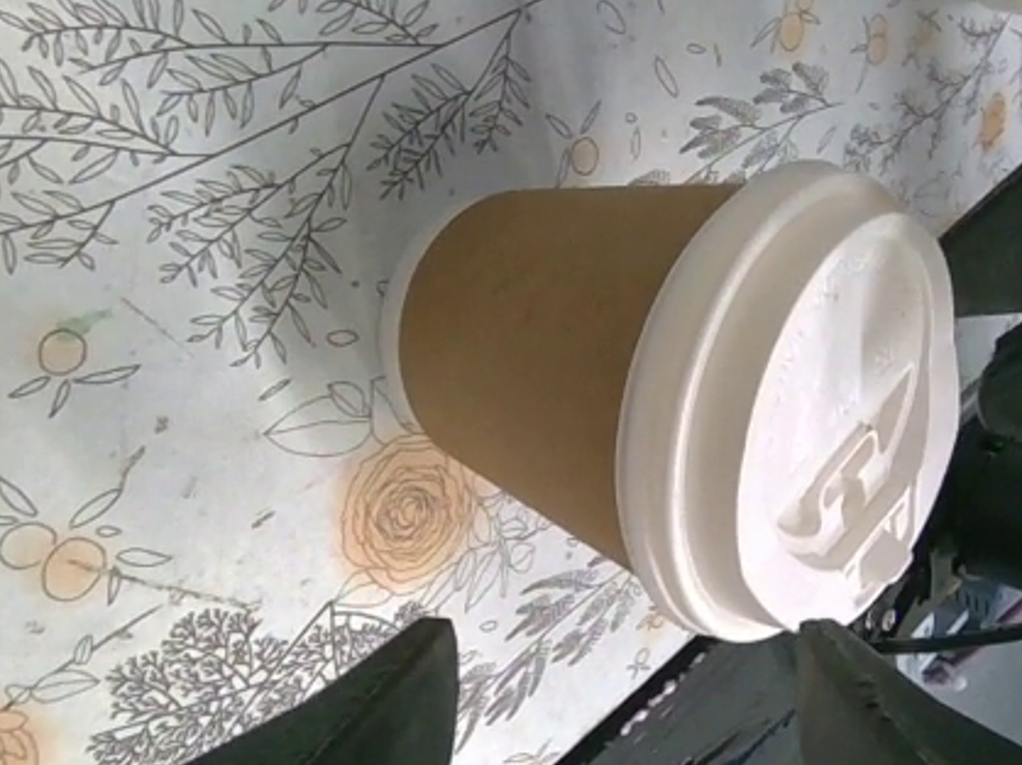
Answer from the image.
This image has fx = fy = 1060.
* **the cup near [673, 348] width across:** 4.5 inches
* **the cup near [673, 348] depth:** 6.4 inches
